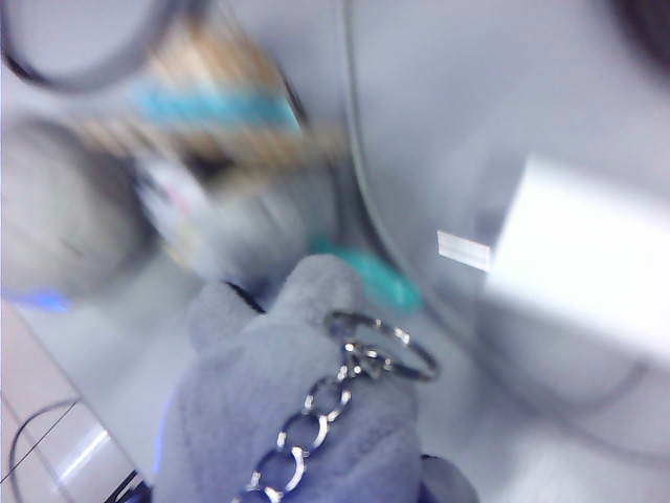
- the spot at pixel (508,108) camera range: 0.158 meters
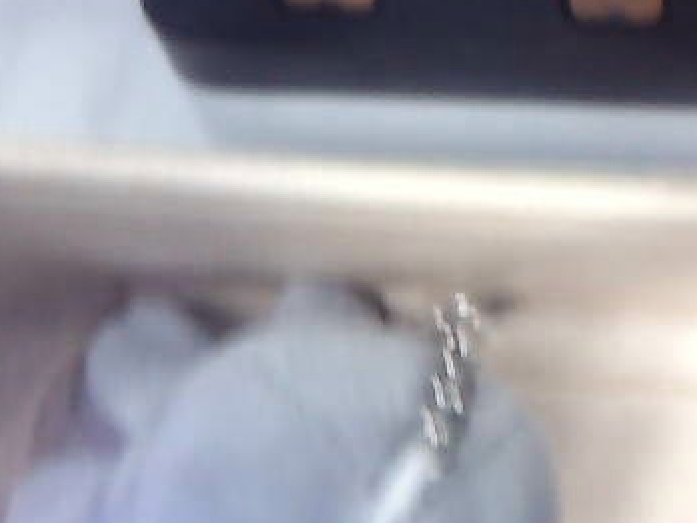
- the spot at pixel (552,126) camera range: 0.164 meters
